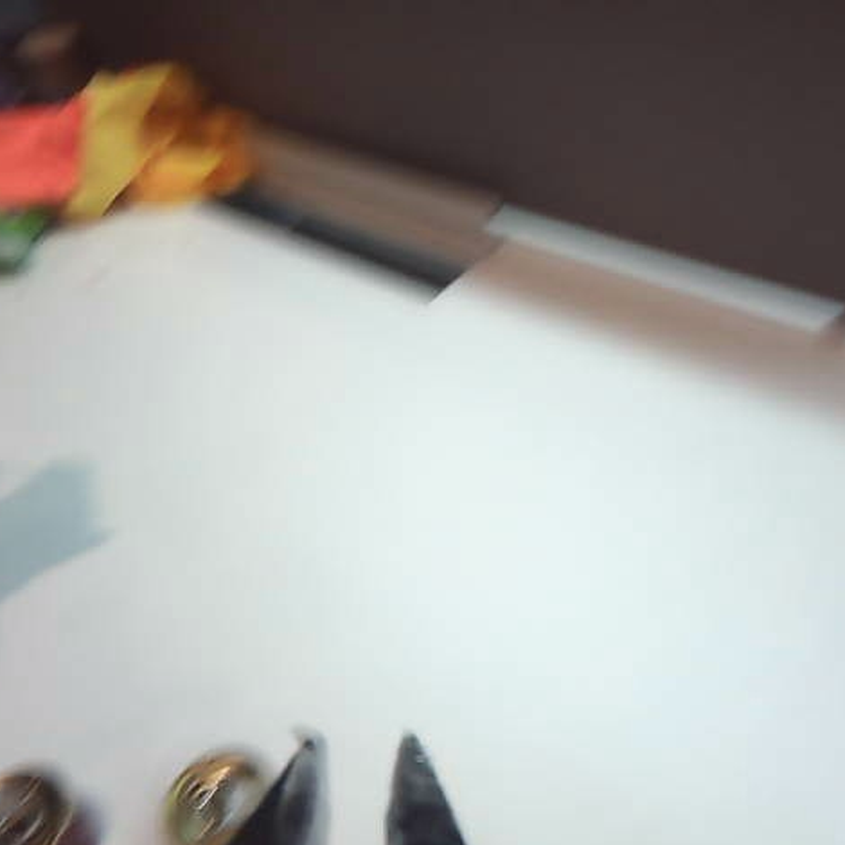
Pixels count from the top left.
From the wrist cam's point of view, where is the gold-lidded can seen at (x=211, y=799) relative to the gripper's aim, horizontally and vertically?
In the plane normal to the approach direction, the tool must move to align with the gold-lidded can seen at (x=211, y=799) by 10.6 centimeters left and 27.7 centimeters down.
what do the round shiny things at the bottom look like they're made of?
metal, by the look of it
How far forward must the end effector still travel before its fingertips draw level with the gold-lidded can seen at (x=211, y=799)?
Along the tool axis, the gold-lidded can seen at (x=211, y=799) sits beyond the tool tip by 18.0 centimeters.
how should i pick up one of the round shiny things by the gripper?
close the jaws gently around its sides and lift it slowly so it doesn't slip.
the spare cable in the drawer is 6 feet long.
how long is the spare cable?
6 feet
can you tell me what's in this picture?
a blurry view of a white surface with two dark pointed gripper tips and round shiny gold things at the bottom, and a colourful pile in the top left corner.
